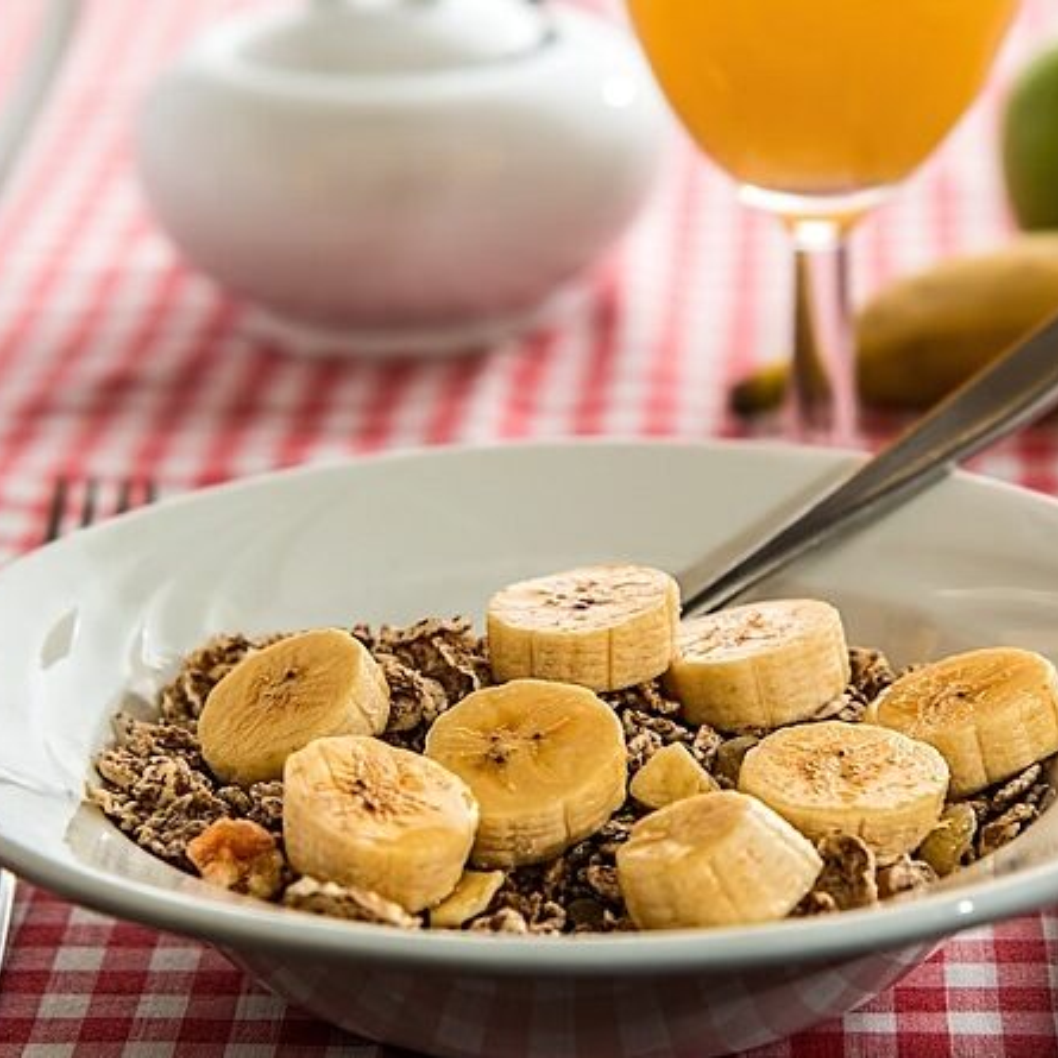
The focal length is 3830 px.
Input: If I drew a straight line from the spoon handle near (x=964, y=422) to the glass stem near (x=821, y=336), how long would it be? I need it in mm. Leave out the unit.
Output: 127
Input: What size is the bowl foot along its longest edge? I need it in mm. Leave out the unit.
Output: 72
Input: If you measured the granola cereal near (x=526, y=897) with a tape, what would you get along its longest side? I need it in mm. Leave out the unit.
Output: 135
